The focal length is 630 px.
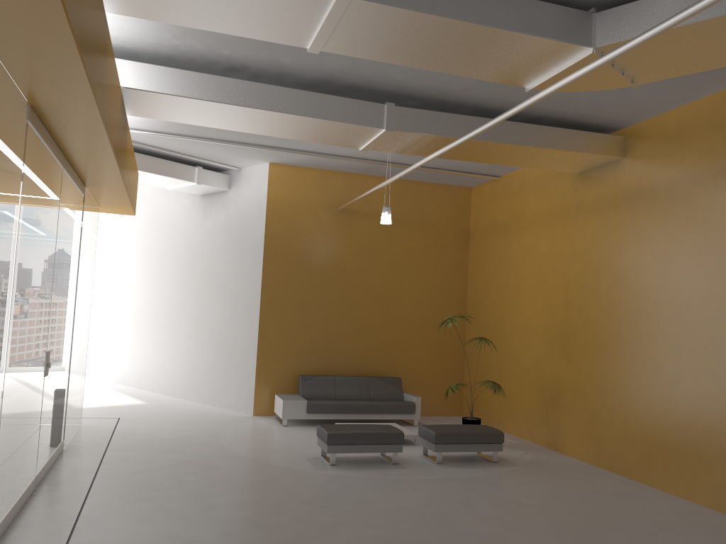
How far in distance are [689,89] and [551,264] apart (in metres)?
3.44

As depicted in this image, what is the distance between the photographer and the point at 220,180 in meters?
11.9

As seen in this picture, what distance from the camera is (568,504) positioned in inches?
256

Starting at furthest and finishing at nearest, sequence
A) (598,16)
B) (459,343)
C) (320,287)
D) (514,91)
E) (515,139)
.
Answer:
1. (459,343)
2. (320,287)
3. (515,139)
4. (514,91)
5. (598,16)

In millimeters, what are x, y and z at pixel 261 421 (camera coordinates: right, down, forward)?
(-1700, 2494, 10505)

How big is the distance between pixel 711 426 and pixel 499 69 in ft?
14.4

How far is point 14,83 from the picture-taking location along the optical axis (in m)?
4.23

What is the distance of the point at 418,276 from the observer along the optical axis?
12047mm

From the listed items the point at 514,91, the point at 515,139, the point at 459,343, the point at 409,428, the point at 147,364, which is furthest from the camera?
the point at 147,364

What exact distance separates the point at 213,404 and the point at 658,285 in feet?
26.2

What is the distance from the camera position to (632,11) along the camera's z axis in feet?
16.2

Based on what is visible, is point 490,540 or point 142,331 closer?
point 490,540

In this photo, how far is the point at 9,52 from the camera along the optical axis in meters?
3.74

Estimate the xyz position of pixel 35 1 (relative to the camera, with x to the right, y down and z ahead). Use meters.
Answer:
(-1.60, -1.33, 3.08)

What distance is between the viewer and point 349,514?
19.1ft

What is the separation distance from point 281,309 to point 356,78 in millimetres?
5207

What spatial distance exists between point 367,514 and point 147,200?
1041 centimetres

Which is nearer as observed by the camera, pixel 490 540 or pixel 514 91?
pixel 490 540

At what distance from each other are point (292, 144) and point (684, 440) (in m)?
6.82

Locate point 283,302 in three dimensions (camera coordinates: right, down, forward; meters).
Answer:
(-1.41, 0.55, 11.24)

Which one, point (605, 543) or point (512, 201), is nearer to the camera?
point (605, 543)

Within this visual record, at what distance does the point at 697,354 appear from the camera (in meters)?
6.93

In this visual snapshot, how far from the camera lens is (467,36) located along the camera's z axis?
503 centimetres
